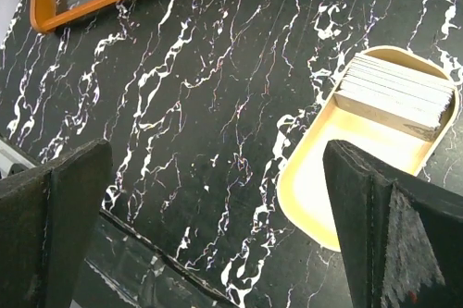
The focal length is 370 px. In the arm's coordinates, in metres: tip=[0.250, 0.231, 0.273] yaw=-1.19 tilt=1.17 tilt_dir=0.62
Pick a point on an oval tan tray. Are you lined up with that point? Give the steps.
Oval tan tray: at (303, 197)
Spot straight below the gripper: (341, 171)
Error right in the picture: about -0.040 m
Error up in the picture: about -0.026 m
Picture right, in the arm's axes = (cos(yaw), sin(yaw)) = (cos(-1.19), sin(-1.19)) = (0.372, -0.928)
Picture up, in the arm's axes = (-sin(yaw), cos(yaw)) = (0.928, 0.372)
Move = error right * picture right + error up * picture up = -0.040 * (0.372, -0.928) + (-0.026) * (0.928, 0.372) = (-0.039, 0.027) m
Goal = tip + move = (0.250, 0.231) + (-0.039, 0.027) = (0.211, 0.258) m
Length of the move = sqrt((-0.039)^2 + 0.027^2) = 0.047 m
Lined up (within 0.02 m)? 0.047 >= 0.02, so no
